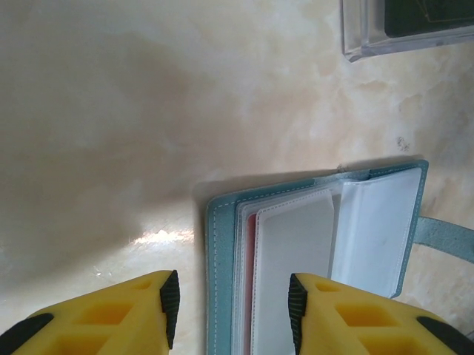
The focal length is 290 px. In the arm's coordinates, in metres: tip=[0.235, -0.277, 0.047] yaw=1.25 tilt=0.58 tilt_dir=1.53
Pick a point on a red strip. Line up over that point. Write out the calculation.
Red strip: pixel (249, 248)
Where the gripper would land: (191, 241)
Gap right in the picture ≈ 0.022 m
Gap up in the picture ≈ -0.004 m
Picture right, in the arm's axes = (cos(yaw), sin(yaw)) = (cos(1.25), sin(1.25)) = (0.315, 0.949)
Picture up, in the arm's axes = (-sin(yaw), cos(yaw)) = (-0.949, 0.315)
Move = gap right * picture right + gap up * picture up = 0.022 * (0.315, 0.949) + (-0.004) * (-0.949, 0.315) = (0.011, 0.020) m
Target = tip + move = (0.235, -0.277) + (0.011, 0.020) = (0.246, -0.257) m
Length of the move = sqrt(0.011^2 + 0.020^2) = 0.023 m
Lined up before moving (within 0.02 m)? 0.023 >= 0.02, so no
